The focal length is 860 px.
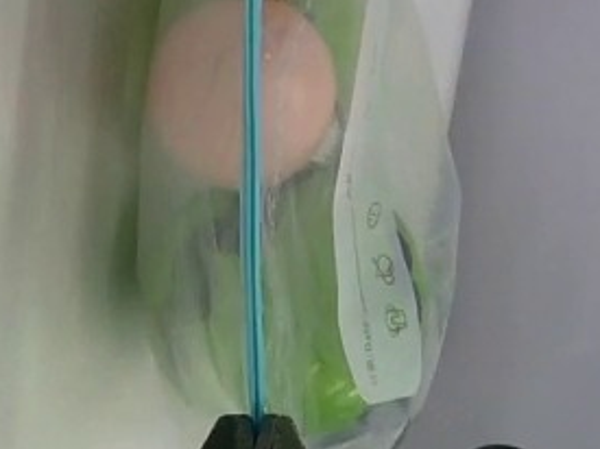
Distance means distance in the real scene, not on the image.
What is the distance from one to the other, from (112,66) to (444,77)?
20.12 inches

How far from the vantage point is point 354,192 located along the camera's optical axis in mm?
217

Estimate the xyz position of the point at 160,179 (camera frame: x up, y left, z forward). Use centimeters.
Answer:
(1.1, 3.6, 21.8)

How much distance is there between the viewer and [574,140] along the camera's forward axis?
0.775 m

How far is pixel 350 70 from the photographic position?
214mm

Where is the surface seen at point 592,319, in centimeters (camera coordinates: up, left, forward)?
(-8.6, -26.1, 77.5)

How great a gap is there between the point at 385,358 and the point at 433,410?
630 millimetres

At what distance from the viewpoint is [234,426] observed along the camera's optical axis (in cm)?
13.4

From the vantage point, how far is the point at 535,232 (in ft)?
2.582

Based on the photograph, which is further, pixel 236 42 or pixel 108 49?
pixel 108 49

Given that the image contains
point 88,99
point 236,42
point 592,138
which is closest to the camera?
point 236,42

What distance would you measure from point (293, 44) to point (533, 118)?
618 mm

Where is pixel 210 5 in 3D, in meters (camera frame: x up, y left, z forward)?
(0.052, 0.022, 0.210)

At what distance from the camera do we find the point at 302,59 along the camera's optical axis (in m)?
0.205

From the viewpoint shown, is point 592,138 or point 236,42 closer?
point 236,42

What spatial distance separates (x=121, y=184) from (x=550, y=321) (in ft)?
2.013

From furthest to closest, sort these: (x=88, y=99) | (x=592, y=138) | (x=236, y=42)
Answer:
(x=592, y=138)
(x=88, y=99)
(x=236, y=42)

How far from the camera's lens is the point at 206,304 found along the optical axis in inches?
8.46

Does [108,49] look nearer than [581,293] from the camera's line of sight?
Yes

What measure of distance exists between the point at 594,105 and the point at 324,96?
61.7 centimetres

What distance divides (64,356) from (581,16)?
0.654m

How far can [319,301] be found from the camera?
0.690ft

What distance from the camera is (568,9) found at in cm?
77.3
